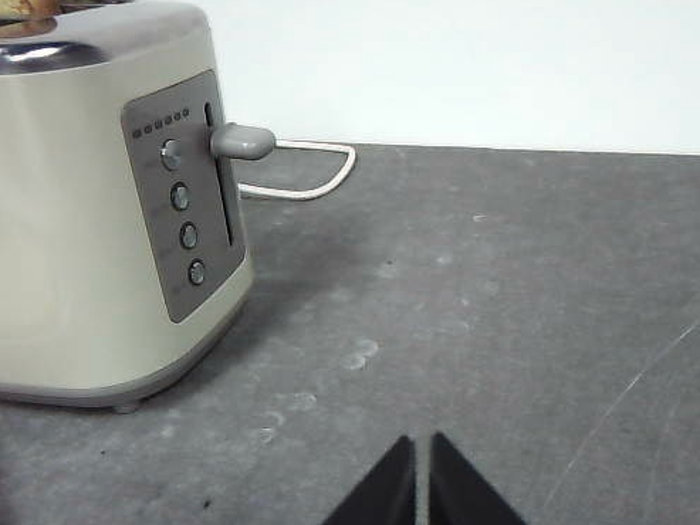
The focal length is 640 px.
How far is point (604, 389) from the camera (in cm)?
34.4
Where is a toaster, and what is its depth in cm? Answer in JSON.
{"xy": [105, 258], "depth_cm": 28.3}
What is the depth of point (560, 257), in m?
0.479
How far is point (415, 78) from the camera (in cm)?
68.7
